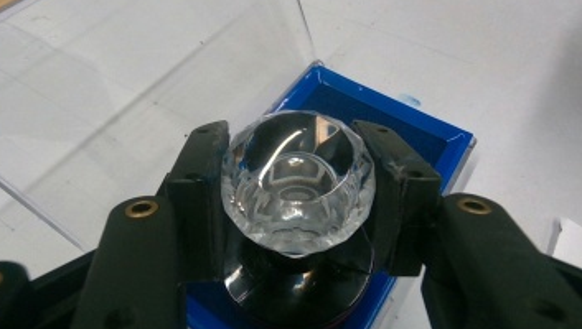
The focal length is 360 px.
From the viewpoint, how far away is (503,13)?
0.791ft

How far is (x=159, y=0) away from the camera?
24.7 cm

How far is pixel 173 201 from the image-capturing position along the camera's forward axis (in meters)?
0.08

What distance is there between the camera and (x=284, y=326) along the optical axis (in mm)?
97

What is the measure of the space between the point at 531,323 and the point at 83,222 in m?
0.16

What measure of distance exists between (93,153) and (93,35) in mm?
97

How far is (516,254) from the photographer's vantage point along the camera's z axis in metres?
0.07

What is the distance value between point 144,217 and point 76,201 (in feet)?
0.36

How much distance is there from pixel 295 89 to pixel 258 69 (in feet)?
0.14

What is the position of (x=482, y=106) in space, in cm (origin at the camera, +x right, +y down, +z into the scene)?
(10.1, -3.1, 19.6)

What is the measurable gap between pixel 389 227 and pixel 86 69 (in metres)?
0.20

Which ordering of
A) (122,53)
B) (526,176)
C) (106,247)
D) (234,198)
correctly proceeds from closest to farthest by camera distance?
(106,247), (234,198), (526,176), (122,53)

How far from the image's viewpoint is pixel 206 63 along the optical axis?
212 millimetres

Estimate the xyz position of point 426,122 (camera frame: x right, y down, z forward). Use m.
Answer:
(0.062, -0.019, 0.168)

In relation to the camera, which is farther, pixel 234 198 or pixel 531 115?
pixel 531 115

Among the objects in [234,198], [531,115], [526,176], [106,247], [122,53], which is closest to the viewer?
[106,247]

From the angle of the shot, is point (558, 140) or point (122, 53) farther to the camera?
point (122, 53)

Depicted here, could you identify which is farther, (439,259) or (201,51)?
(201,51)

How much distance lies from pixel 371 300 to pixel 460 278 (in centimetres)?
6.2

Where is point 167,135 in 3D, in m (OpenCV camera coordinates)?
(-0.064, -0.015, 0.181)

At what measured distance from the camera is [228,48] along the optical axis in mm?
219

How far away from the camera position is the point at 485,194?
0.17 m

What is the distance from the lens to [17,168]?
0.17m
